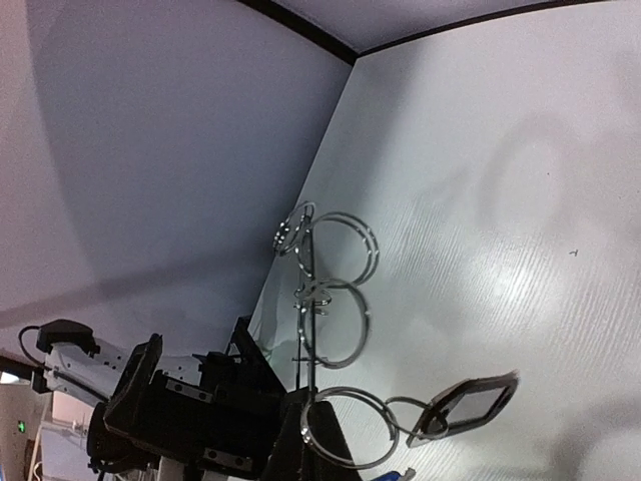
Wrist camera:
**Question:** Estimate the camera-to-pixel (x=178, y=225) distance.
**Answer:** It's 0.727 m away.

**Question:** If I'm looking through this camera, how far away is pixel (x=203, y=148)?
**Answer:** Looks like 0.710 m.

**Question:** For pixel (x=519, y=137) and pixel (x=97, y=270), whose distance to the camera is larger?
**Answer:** Pixel (x=97, y=270) is farther.

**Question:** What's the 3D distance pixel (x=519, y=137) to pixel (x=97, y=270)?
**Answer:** Estimated: 0.812 m.

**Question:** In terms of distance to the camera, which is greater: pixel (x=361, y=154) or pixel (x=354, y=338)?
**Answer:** Pixel (x=361, y=154), by depth.

